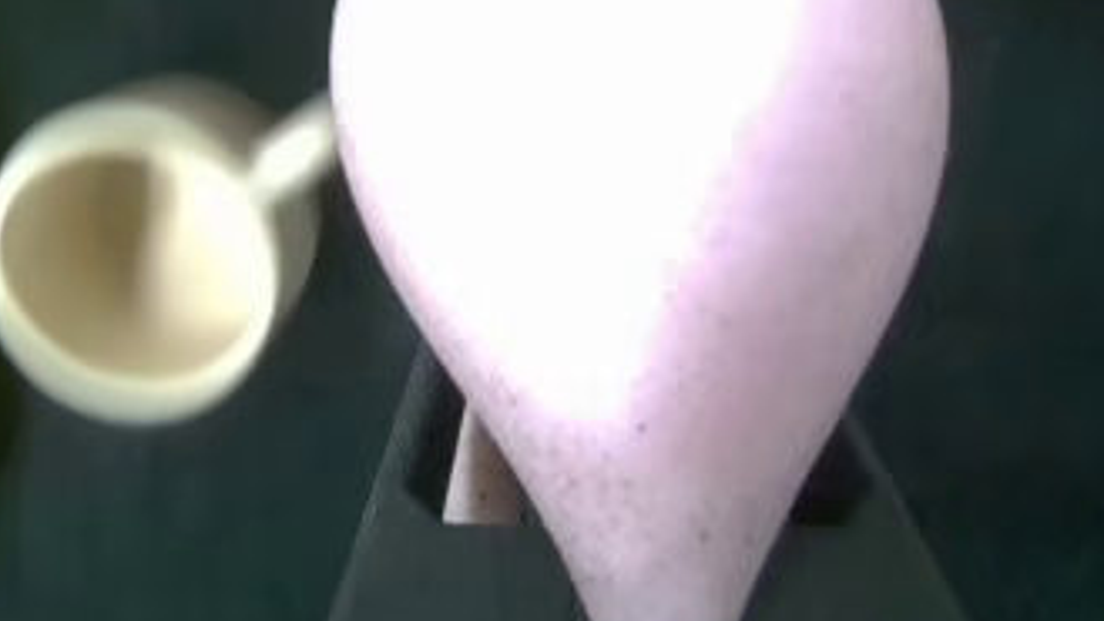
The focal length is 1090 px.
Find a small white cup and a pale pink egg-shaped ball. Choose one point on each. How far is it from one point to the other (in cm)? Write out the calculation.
Small white cup: pixel (149, 229), depth ≈ 22.2 cm
Pale pink egg-shaped ball: pixel (639, 62), depth ≈ 7.4 cm
Offset across the image ≈ 8.3 cm
Depth offset = 22.2 − 7.4 = 14.8 cm
Straight-line distance = √(offset across the image² + depth offset²) = √(8.3² + 14.8²) = 17.0 cm
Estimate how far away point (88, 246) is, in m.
0.214
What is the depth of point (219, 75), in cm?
21.8
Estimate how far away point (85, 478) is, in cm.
24.5
